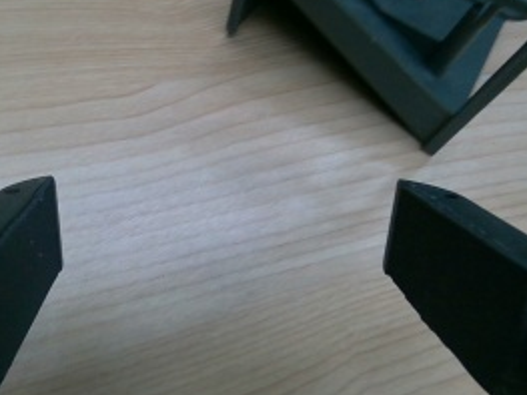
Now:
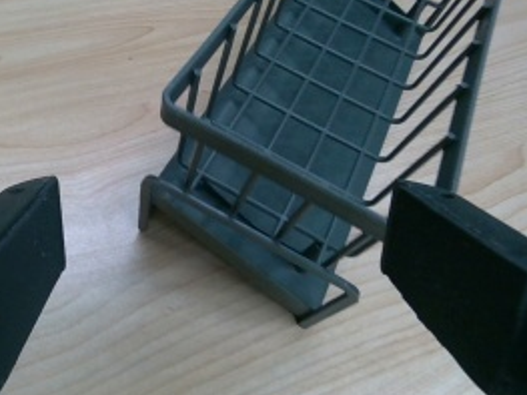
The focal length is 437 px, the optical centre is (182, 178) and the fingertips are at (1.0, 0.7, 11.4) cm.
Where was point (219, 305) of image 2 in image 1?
[324, 118]
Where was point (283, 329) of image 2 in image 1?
[404, 153]
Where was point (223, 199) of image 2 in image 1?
out of view
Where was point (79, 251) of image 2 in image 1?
[153, 47]
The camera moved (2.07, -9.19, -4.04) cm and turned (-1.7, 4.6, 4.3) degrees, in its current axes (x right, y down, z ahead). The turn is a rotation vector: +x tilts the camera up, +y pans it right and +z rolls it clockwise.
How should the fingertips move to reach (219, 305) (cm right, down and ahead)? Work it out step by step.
In image 1: (324, 118)
Lens distortion: small
With the camera's turn undone = (324, 118) rotated by (1.7, -4.6, -4.3) degrees = (281, 97)
Parallax in y = 97 - 305 = -208 px
Pixels from centre = 97 - 178 = -81 px
Depth = (focal length * move down - pixels from centre * move ahead) / parallax = (437 * (-9.19) - (-81) * (-4.04)) / (-208) = (-4016.03 - 327.24) / (-208) = -4343.27 / (-208) = 20.9 cm
Right of the camera = (x - centre x) * depth / focal length = (219 - 182) * 20.9 / 437 = 1.8 cm
Down from the camera = (y - centre y) * depth / focal length = (305 - 178) * 20.9 / 437 = 6.1 cm
From the fingertips = (right, down, depth) - fingertips = (1.8, 6.1, 20.9) - (1.0, 0.7, 11.4) = (0.8, 5.4, 9.5) cm
Would the fingertips close on that exact spot? no
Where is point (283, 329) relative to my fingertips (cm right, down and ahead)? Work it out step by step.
In image 1: (404, 153)
Lens distortion: small
With the camera's turn undone = (404, 153) rotated by (1.7, -4.6, -4.3) degrees = (359, 126)
Parallax in y = 126 - 329 = -203 px
Pixels from centre = 126 - 178 = -52 px
Depth = (focal length * move down - pixels from centre * move ahead) / parallax = (437 * (-9.19) - (-52) * (-4.04)) / (-203) = (-4016.03 - 210.08) / (-203) = -4226.11 / (-203) = 20.8 cm
Right of the camera = (x - centre x) * depth / focal length = (283 - 182) * 20.8 / 437 = 4.8 cm
Down from the camera = (y - centre y) * depth / focal length = (329 - 178) * 20.8 / 437 = 7.2 cm
From the fingertips = (right, down, depth) - fingertips = (4.8, 7.2, 20.8) - (1.0, 0.7, 11.4) = (3.8, 6.5, 9.4) cm
Would the fingertips close on that exact spot? no
